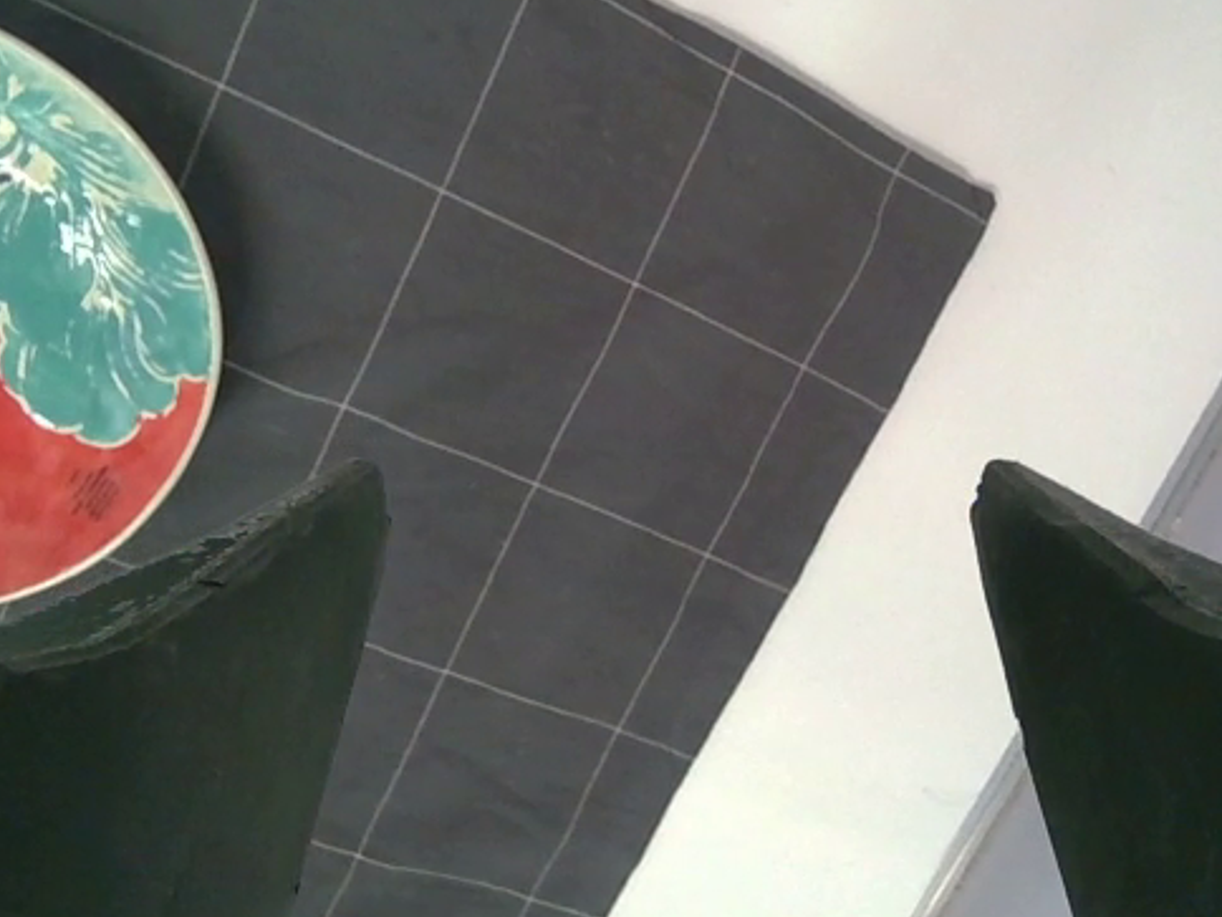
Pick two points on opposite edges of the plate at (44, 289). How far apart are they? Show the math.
True size ≈ 19.0 cm
Edges: (47, 59), (47, 584)
Size in the image = 584 - 59 = 525 px
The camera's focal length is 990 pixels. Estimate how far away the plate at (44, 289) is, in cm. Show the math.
Distance from the camera = focal length * true size / size in the image = 990 * 19.0 / 525 = 35.8 cm
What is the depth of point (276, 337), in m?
0.388
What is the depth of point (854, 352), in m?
0.449
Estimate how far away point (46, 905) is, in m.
0.070
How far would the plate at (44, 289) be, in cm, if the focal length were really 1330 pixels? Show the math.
Distance from the camera = focal length * true size / size in the image = 1330 * 19.0 / 525 = 48.1 cm
